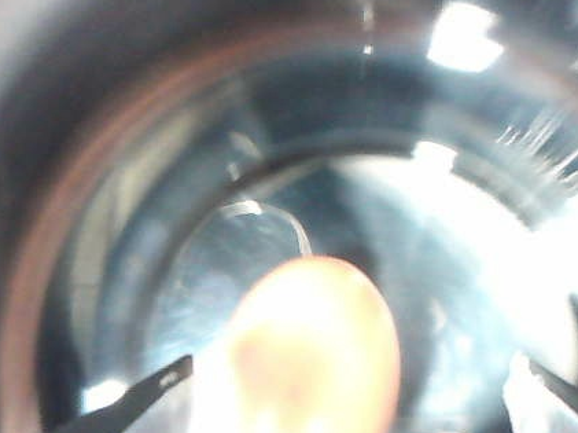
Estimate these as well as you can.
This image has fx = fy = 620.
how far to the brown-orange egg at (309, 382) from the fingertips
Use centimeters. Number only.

1.0

